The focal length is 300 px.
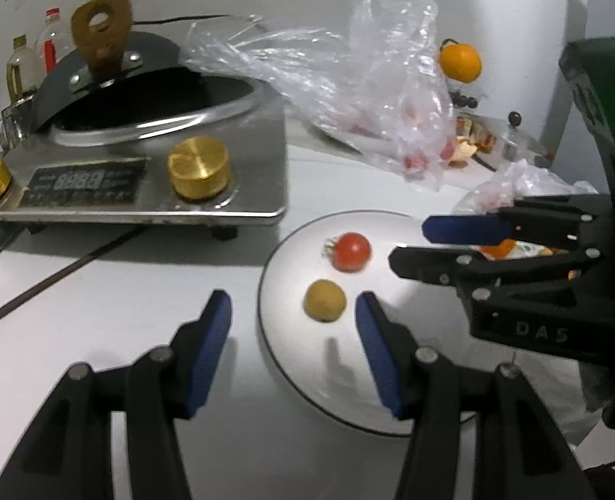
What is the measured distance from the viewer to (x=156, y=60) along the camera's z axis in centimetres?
27.1

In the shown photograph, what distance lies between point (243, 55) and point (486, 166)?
430 mm

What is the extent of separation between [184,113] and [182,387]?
0.23 m

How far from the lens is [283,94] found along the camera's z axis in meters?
0.33

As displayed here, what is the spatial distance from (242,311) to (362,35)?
11.69 inches

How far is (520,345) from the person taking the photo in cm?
7.7

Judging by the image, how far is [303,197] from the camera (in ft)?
1.00

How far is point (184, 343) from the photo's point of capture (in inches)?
3.30

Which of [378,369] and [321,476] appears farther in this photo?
[321,476]

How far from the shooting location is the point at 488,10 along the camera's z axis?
45.0 cm

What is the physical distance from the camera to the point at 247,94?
0.28 meters

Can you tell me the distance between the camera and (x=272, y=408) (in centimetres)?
14.9

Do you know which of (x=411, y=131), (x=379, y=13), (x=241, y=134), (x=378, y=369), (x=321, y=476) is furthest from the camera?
(x=411, y=131)

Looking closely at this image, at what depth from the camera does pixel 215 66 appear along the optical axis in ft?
1.00

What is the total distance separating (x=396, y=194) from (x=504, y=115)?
0.68 metres

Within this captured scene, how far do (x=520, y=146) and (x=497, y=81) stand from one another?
40.8 centimetres

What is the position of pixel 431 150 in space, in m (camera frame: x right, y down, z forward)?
(0.169, -0.130, 0.354)

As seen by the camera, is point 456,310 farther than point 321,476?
Yes

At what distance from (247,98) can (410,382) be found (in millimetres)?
293

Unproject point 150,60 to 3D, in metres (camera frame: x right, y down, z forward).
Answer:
(-0.190, -0.228, 0.264)

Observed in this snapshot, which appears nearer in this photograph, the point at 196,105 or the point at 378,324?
the point at 378,324

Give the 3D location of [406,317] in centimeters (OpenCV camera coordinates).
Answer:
(6.9, 4.8, 19.5)

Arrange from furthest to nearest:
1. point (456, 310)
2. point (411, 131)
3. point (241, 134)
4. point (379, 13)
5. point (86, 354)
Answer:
point (411, 131) → point (379, 13) → point (241, 134) → point (456, 310) → point (86, 354)
